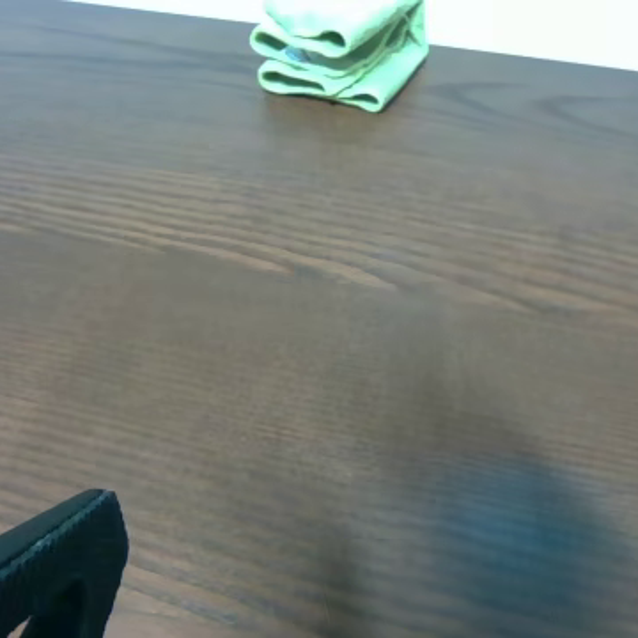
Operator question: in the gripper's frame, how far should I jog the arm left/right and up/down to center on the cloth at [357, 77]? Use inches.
Move 0.9 in left and 1.8 in up.
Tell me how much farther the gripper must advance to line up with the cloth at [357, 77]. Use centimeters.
42.2 cm ahead.
